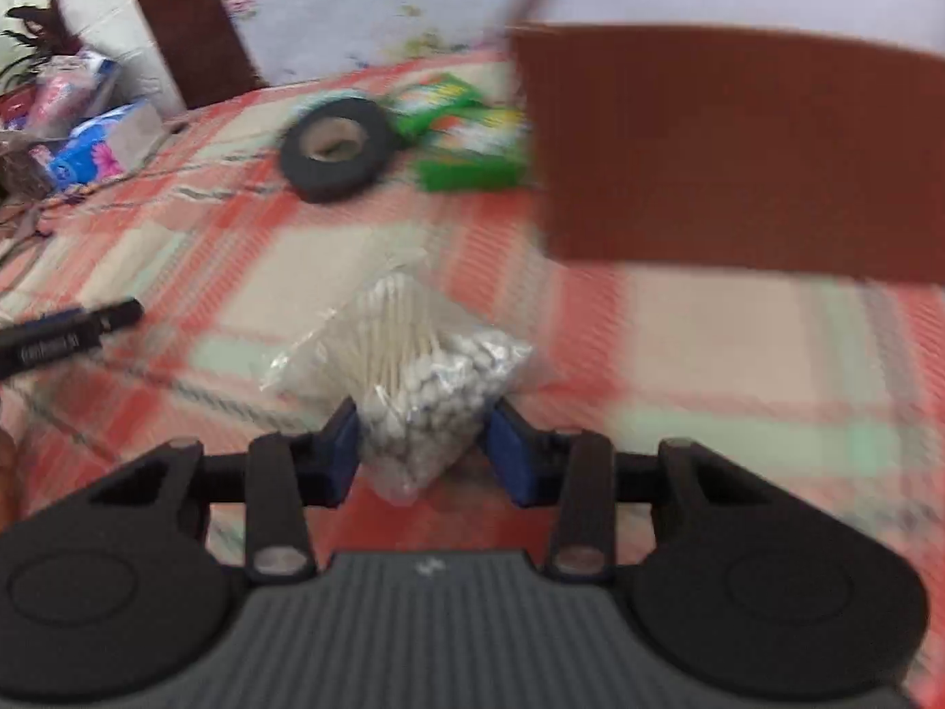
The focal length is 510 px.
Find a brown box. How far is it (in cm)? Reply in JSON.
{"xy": [733, 97], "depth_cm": 12.5}
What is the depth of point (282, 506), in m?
0.069
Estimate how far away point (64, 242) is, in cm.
42.2
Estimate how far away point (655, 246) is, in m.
0.187
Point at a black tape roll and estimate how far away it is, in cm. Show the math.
Location: (343, 143)
Edges: (287, 179), (389, 118)
Apparent size = √((389 − 287)² + (179 − 118)²) = 119 px
True size ≈ 7.3 cm
Depth = focal length × true size / apparent size = 510 × 7.3 / 119 = 31.3 cm
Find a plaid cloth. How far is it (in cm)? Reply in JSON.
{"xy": [832, 387], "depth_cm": 13.1}
